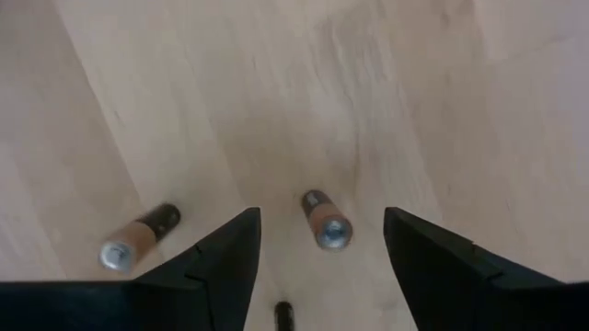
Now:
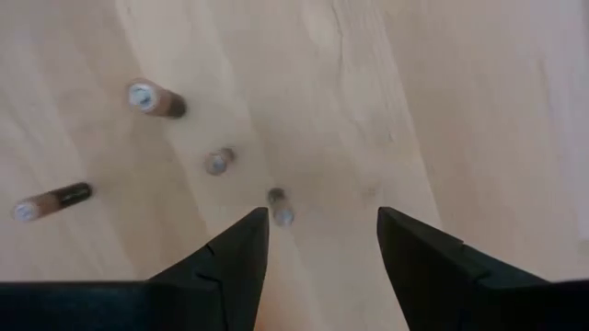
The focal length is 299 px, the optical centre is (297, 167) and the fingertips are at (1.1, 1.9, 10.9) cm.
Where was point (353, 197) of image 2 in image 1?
[374, 312]
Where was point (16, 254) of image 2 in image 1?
out of view
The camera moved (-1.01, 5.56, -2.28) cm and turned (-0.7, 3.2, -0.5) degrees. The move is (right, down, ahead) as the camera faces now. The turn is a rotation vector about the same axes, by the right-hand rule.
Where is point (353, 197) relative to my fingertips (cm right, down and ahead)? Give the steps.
Match in image 1: (374, 312)
Lens distortion: small
Corrected for the turn = (374, 312) rotated by (0.7, -3.2, 0.5) degrees = (355, 306)
Parallax in y = 306 - 197 = 109 px
Pixels from centre = 306 - 167 = 139 px
Depth = (focal length · move down - pixels from centre · move ahead) / parallax = (299 · 5.56 - 139 · (-2.28)) / 109 = (1662.44 - (-316.92)) / 109 = 1979.36 / 109 = 18.2 cm
Right of the camera = (x - centre x) · depth / focal length = (353 - 297) · 18.2 / 299 = 3.4 cm
Down from the camera = (y - centre y) · depth / focal length = (197 - 167) · 18.2 / 299 = 1.8 cm
Offset = (right, down, depth) - fingertips = (3.4, 1.8, 18.2) - (1.1, 1.9, 10.9) = (2.3, -0.1, 7.3) cm
Is that point where the fingertips would close? no
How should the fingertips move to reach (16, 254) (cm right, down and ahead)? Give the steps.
Match in image 1: out of view, so can't triangulate
Estimated depth ≈ 15.7 cm
Right of the camera ≈ -15.0 cm
Down from the camera ≈ 4.6 cm
Offset = (right, down, depth) - fingertips = (-15.0, 4.6, 15.7) - (1.1, 1.9, 10.9) = (-16.1, 2.7, 4.8) cm
Is that point where the fingertips would close? no
